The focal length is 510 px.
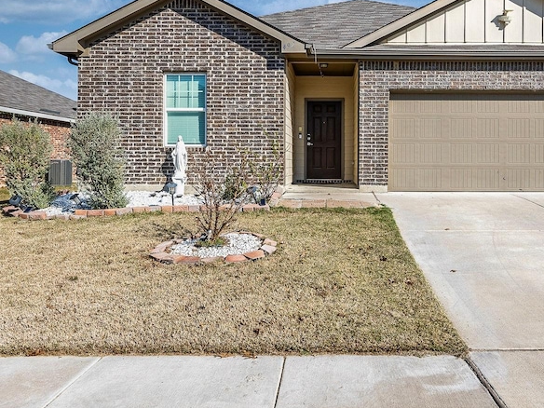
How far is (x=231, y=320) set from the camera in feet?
14.1

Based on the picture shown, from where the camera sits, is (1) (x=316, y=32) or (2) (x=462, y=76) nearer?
(2) (x=462, y=76)

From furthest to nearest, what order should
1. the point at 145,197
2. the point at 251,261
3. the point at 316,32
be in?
the point at 316,32 → the point at 145,197 → the point at 251,261

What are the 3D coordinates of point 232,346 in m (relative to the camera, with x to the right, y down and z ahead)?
(-0.27, 1.02, 3.88)

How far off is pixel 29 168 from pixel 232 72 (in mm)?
4412

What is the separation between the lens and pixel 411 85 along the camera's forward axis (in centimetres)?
1129

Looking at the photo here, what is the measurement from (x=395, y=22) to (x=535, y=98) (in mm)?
3693

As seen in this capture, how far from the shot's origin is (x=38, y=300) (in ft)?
16.4

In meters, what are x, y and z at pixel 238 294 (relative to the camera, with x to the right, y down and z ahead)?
(-0.29, 0.82, 4.87)

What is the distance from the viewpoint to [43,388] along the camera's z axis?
11.4 feet

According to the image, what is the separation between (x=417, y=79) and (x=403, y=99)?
55cm

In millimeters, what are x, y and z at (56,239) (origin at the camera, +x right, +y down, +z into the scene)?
(-2866, 458, 7338)

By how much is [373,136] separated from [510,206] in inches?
137

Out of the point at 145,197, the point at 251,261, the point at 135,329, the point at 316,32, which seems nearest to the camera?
the point at 135,329

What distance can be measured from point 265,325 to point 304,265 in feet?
5.24

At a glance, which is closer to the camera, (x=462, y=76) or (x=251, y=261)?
(x=251, y=261)

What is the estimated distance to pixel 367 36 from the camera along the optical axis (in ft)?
37.0

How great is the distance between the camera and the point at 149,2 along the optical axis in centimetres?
1105

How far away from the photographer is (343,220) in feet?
26.4

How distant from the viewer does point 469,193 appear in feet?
37.0

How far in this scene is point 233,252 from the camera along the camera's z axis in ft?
20.1

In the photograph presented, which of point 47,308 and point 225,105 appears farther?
point 225,105

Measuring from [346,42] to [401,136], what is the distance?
2913 millimetres
